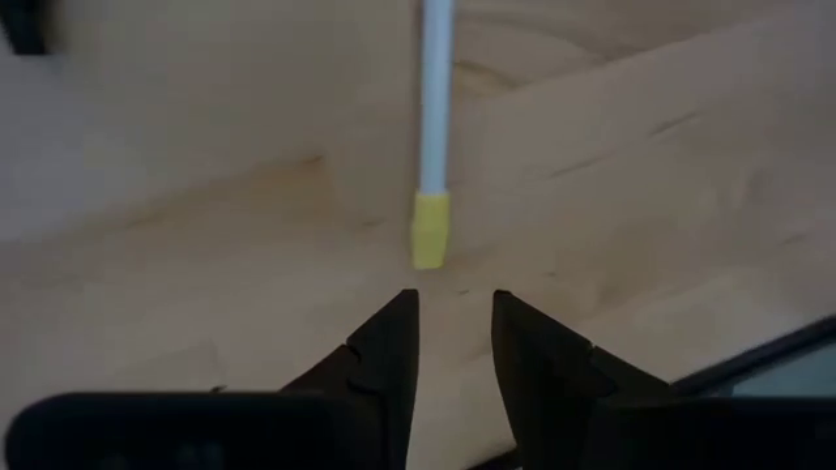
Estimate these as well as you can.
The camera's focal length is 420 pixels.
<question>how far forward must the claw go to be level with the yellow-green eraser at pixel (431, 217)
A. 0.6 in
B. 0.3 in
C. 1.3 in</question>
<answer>C</answer>
